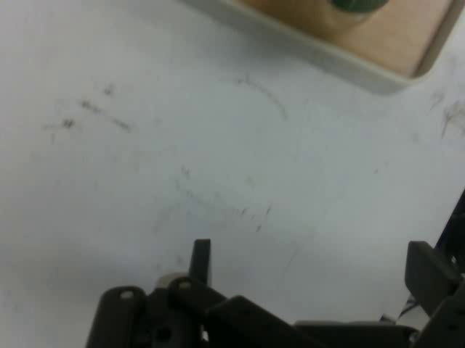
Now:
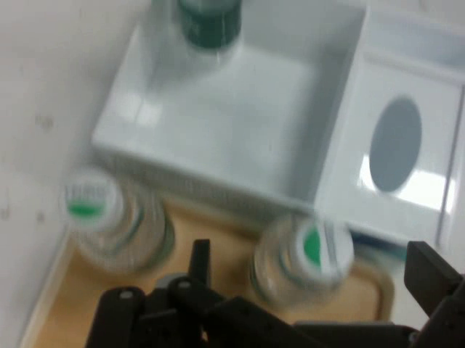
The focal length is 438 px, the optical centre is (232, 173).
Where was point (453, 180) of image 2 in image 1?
out of view
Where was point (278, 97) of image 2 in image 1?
out of view
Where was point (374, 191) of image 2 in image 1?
out of view
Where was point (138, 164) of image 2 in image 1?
out of view
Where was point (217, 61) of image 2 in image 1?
out of view
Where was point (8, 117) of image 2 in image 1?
out of view
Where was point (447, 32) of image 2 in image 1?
out of view
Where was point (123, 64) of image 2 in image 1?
out of view
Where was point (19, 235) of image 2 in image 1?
out of view
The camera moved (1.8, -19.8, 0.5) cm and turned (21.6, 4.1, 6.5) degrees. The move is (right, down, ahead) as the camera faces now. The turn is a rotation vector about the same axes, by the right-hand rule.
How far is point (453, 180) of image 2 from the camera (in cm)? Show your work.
In image 1: out of view, so can't triangulate
Estimated depth ≈ 41.3 cm
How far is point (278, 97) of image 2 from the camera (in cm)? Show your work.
In image 1: out of view, so can't triangulate
Estimated depth ≈ 45.7 cm
